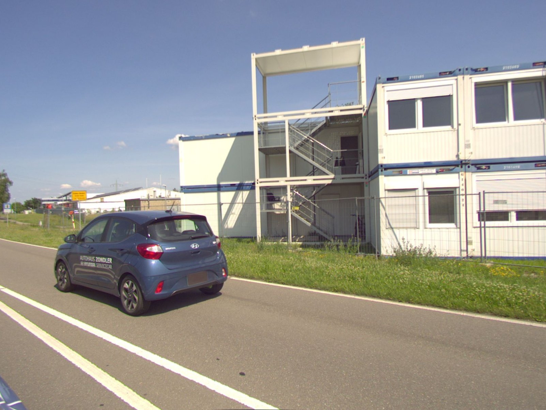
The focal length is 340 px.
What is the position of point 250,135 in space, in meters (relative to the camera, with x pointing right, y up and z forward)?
(-1.18, 3.54, 17.79)

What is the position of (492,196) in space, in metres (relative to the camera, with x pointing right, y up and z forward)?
(6.44, 0.25, 10.30)

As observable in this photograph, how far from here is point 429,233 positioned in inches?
418

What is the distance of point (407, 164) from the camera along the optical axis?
1068cm

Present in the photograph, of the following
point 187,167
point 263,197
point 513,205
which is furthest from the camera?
point 187,167

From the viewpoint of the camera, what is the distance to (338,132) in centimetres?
1701

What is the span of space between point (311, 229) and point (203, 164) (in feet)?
23.2

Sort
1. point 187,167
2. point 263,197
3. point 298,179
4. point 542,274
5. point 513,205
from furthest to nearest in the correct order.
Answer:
point 187,167
point 263,197
point 298,179
point 513,205
point 542,274

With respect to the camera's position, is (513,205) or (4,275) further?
(513,205)

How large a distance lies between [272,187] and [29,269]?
9.47m

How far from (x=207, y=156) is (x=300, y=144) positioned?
5073 mm

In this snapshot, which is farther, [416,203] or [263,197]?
[263,197]

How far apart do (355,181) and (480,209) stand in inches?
227

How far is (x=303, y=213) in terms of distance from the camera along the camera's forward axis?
17.4 meters

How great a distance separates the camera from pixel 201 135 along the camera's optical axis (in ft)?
59.9

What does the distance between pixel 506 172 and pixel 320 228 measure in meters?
8.55

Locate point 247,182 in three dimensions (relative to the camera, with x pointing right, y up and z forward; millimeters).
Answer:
(-1353, 1125, 17875)

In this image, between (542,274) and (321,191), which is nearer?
(542,274)

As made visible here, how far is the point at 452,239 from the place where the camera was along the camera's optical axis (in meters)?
10.5

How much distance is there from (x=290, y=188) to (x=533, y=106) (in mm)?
9841

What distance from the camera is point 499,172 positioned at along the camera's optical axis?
10241mm

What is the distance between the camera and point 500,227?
10282mm

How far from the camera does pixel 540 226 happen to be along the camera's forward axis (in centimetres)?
1010
